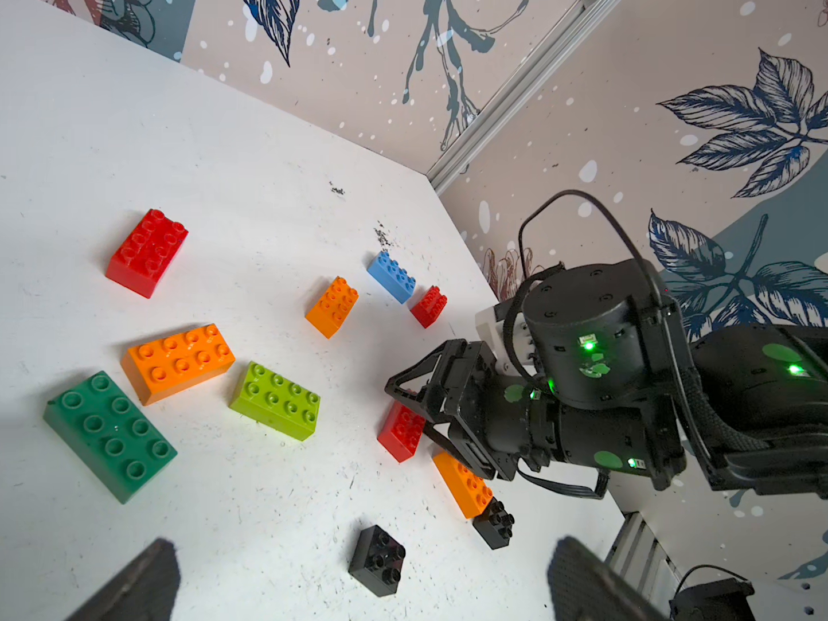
To get the dark green brick at pixel (91, 414) sliding toward the small black square brick at pixel (378, 555), which side of it do I hit, right or left, camera view?

left

Which of the dark green brick at pixel (91, 414) or the small black square brick at pixel (378, 555) does not have the other one to its left, from the camera's view?

the dark green brick

Moving your eyes downward from the top of the picture, which do you hit first: the small black square brick at pixel (378, 555) or the orange brick at pixel (171, 364)?

the orange brick

